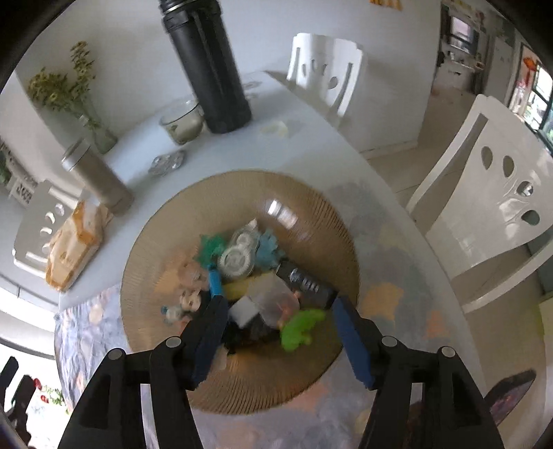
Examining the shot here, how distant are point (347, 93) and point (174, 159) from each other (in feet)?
1.464

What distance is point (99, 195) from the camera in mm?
312

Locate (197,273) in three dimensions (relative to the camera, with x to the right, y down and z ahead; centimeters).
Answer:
(-10.5, 3.7, 26.1)

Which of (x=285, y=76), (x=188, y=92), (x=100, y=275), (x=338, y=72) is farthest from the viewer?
(x=285, y=76)

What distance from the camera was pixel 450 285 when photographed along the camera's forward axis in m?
0.214

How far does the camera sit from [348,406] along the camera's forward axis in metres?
0.176

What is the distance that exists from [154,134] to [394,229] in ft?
2.260

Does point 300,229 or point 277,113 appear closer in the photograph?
point 300,229

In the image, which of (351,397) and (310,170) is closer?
(351,397)

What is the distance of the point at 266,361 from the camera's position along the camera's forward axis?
204mm

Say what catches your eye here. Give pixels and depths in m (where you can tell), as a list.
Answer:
- clear wheel (238, 259)
- blue stick (215, 281): 0.230 m

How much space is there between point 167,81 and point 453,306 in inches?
40.05

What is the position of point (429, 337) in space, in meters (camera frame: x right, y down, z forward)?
(0.182, 0.113, 0.192)

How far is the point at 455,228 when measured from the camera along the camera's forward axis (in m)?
0.417

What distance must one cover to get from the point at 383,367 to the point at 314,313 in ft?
0.425

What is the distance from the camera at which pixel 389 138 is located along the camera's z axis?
1.231 metres

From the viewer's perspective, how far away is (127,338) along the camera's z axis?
176 millimetres

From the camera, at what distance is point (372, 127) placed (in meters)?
1.115
